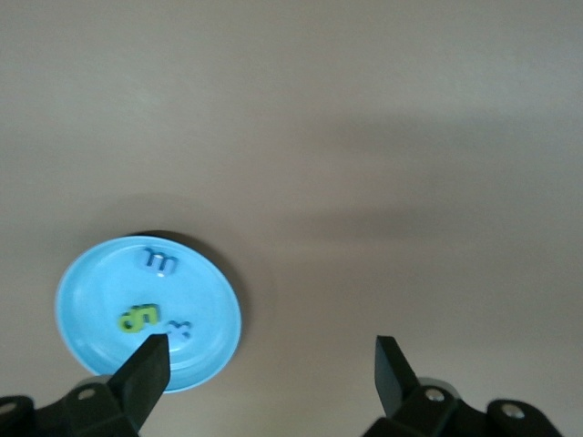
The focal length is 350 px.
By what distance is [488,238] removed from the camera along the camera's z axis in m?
0.406

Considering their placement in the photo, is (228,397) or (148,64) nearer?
(148,64)

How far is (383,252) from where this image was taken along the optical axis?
404mm

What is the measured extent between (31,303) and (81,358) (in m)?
0.086

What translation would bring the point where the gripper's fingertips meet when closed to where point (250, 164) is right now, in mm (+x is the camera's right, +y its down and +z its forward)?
(-36, -123, 204)

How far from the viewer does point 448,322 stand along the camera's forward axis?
437mm

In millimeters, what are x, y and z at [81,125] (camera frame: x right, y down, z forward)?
(-212, -97, 349)

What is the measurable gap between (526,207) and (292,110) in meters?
0.284

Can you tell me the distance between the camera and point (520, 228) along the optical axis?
0.405m

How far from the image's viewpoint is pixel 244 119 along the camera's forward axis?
354 mm

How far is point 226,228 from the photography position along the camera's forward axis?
0.387m

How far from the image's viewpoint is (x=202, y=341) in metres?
0.422

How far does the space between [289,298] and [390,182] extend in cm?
17.5

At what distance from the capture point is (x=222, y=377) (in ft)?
1.460

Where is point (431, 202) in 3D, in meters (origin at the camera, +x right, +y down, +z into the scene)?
(0.151, -0.022, 0.390)

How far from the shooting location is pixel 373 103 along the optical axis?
0.356 m

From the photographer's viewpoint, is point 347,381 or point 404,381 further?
point 347,381

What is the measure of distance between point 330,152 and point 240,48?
132 millimetres

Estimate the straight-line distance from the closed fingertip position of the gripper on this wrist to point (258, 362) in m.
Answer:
0.301

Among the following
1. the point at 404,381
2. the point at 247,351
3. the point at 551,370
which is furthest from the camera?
the point at 551,370

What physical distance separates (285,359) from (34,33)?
0.431 metres

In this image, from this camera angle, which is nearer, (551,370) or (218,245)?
(218,245)

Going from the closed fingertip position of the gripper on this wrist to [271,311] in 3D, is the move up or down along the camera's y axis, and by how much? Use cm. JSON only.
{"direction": "down", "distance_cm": 4.4}

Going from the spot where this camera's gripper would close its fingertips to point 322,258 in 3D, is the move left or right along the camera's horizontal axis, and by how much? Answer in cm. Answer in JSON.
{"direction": "right", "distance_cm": 4.2}

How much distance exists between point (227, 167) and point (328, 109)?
0.391 feet

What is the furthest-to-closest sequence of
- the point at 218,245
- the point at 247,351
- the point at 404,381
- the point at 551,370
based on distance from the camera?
1. the point at 551,370
2. the point at 247,351
3. the point at 218,245
4. the point at 404,381

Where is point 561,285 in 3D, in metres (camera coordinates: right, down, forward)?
(0.328, 0.077, 0.430)
